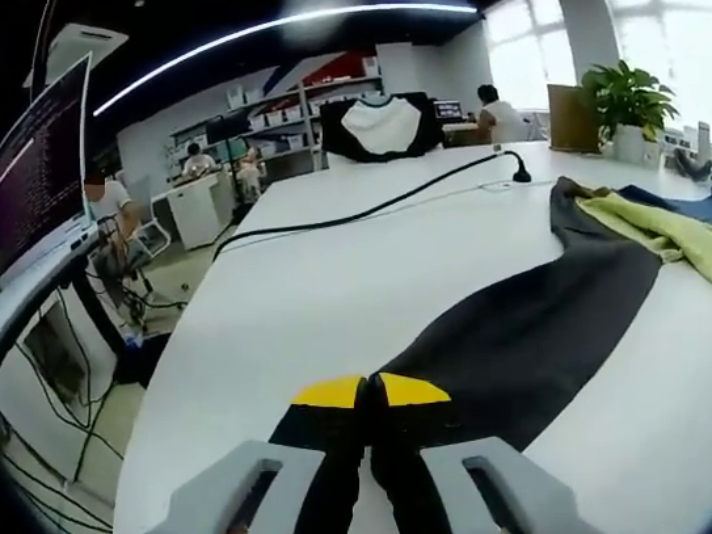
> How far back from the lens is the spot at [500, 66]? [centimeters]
About 279.2 centimeters.
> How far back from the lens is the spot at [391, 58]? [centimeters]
About 396.3 centimeters.
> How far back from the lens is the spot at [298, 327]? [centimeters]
About 20.5 centimeters.
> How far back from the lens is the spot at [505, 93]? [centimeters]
About 297.0 centimeters.
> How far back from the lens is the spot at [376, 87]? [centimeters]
About 416.4 centimeters.
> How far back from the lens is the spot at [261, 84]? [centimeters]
About 407.7 centimeters.
